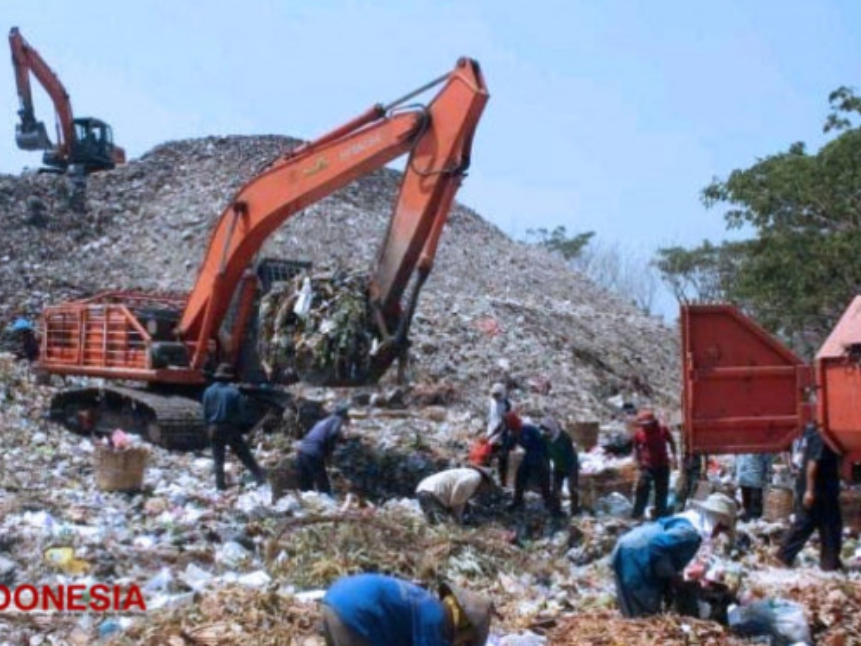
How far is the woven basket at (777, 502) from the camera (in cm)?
1063.3
